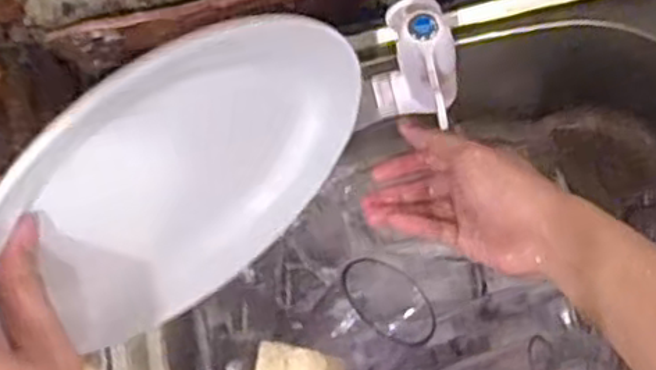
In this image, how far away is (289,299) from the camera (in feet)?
2.003

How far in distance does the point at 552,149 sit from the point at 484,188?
0.621 ft

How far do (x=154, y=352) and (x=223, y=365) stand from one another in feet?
0.152

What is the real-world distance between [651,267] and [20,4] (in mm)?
466

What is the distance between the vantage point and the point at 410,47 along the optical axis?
53.0 centimetres

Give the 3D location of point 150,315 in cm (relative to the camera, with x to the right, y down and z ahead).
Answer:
(-10.0, 7.7, 51.4)

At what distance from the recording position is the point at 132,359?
59.3 centimetres

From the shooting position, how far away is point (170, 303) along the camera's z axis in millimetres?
521

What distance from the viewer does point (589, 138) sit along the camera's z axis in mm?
695

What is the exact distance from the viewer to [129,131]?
456mm

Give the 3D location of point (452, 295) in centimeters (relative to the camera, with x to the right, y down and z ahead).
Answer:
(10.1, 9.0, 67.3)

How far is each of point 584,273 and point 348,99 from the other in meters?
0.186

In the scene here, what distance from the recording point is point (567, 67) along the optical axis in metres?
0.680

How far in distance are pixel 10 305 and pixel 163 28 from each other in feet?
0.951

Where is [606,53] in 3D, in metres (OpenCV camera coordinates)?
(0.220, -0.105, 0.647)

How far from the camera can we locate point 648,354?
468 mm

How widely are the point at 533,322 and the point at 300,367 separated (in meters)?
0.212

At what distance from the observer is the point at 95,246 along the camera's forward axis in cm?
47.2
